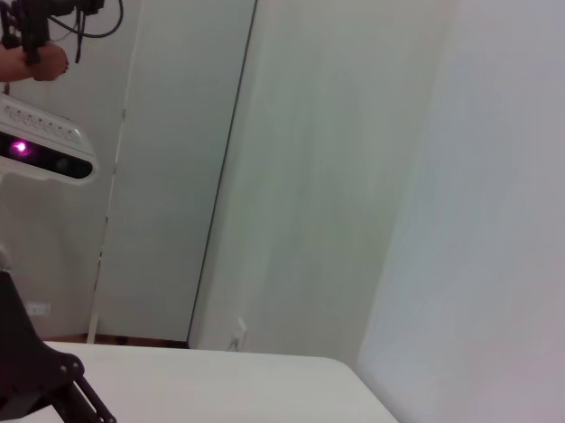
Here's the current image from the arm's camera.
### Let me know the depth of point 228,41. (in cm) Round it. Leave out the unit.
131

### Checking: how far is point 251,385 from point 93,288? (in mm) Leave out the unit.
831

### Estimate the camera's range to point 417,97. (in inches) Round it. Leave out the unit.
28

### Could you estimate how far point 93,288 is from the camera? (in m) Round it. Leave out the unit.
1.34

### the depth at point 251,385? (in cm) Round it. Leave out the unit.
62

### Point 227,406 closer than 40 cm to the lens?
Nope.

